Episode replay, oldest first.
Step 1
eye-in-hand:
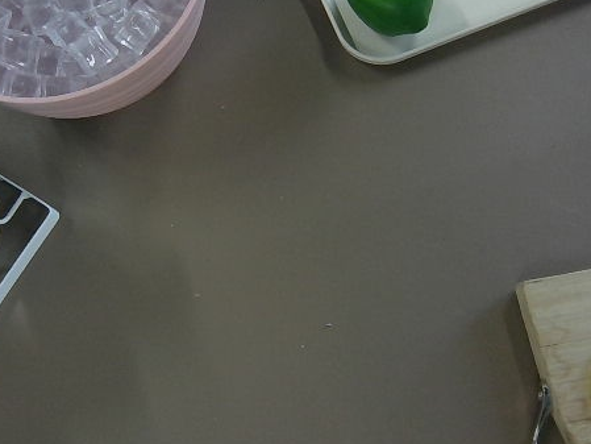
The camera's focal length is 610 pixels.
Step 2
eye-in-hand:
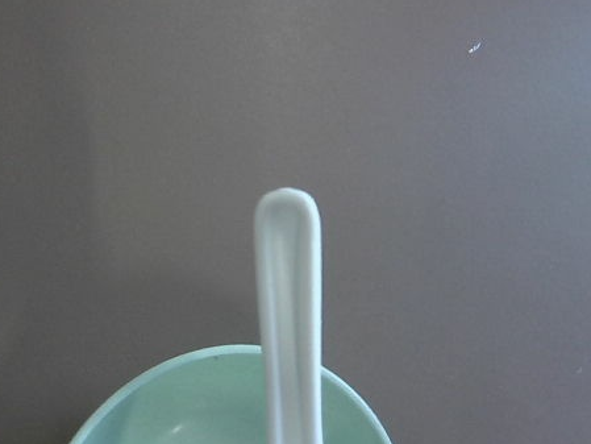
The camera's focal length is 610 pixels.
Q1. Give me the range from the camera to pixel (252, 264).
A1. 28.5 centimetres.

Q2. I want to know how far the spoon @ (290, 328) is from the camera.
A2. 21.5 centimetres.

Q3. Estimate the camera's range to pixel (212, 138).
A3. 28.7 centimetres.

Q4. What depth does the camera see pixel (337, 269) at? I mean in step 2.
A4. 29.9 centimetres.

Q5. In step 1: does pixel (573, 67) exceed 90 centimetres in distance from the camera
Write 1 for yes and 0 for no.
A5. 0

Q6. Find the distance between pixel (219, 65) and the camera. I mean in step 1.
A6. 45.0 centimetres.

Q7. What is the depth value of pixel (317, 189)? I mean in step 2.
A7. 30.1 centimetres.

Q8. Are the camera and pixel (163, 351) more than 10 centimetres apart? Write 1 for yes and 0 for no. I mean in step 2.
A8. 1

